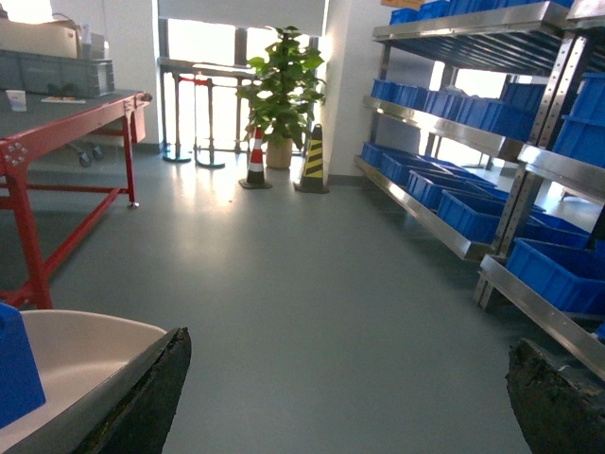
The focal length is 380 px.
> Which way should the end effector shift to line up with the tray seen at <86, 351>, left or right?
left
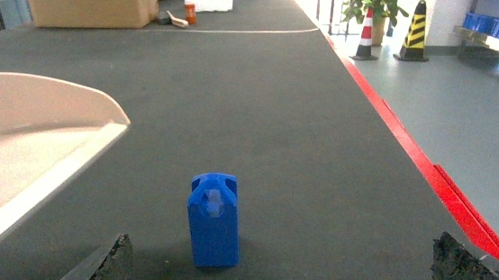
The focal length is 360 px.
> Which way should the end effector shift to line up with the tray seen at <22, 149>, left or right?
left
